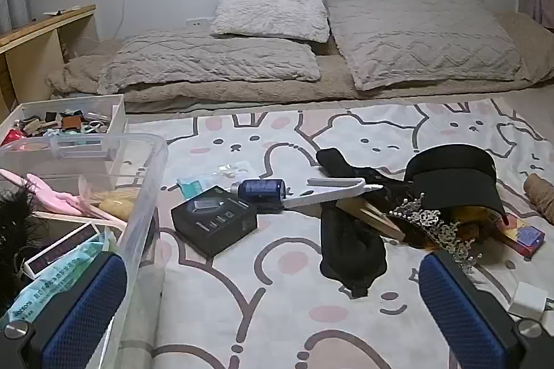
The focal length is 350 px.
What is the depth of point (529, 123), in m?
0.773
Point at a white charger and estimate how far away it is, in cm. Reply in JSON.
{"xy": [529, 302], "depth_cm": 33.2}
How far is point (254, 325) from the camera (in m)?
0.393
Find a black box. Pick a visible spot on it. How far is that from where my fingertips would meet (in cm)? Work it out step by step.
Where the fingertips would meet: at (268, 244), depth ~ 13.1 cm
Black box: at (214, 222), depth ~ 51.4 cm
Forward = object depth - fingertip depth = 51.4 - 13.1 = 38.3 cm
Right of the fingertips ~ -8.2 cm
Down from the fingertips ~ 7.0 cm
Straight-line distance = sqrt(forward**2 + right**2 + down**2) = sqrt(38.3**2 + (-8.2)**2 + 7.0**2) = 39.8 cm
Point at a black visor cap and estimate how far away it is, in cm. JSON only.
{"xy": [455, 180], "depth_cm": 48.3}
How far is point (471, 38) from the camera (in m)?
1.021
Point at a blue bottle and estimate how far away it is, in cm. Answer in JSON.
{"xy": [264, 189], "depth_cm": 58.7}
